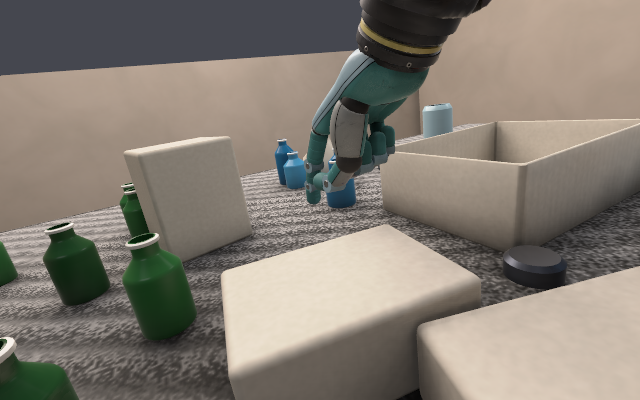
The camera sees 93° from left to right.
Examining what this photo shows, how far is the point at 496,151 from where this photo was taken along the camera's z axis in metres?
0.540

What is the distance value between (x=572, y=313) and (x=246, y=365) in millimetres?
155

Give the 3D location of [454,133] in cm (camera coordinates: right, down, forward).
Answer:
(21.5, -10.6, 48.6)

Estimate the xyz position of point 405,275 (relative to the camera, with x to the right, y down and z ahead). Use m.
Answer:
(0.050, 0.044, 0.179)

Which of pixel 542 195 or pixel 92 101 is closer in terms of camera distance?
pixel 542 195

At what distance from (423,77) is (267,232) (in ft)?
0.962

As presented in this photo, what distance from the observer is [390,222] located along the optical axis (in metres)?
0.405

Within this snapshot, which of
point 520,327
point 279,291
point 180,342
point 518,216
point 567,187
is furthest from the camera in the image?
point 567,187

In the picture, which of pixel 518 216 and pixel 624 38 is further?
pixel 624 38

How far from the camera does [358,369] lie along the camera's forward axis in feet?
0.499

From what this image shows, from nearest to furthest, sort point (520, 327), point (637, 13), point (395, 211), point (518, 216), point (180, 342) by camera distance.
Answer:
point (520, 327) → point (180, 342) → point (518, 216) → point (395, 211) → point (637, 13)

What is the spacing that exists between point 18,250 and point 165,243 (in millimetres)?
365

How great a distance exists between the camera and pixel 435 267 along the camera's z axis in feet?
0.598

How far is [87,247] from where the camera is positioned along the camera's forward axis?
316 mm

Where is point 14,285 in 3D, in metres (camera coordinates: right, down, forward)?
(-0.387, 0.108, 0.385)

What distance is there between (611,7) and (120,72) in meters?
2.670

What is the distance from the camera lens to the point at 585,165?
0.992ft

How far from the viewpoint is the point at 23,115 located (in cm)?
162.3

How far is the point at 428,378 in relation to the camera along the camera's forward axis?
15.0 centimetres

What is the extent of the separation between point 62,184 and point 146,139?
20.32 inches

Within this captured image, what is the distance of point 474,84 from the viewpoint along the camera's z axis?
2.293 meters

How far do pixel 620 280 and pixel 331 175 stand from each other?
0.648ft

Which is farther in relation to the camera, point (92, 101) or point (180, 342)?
point (92, 101)
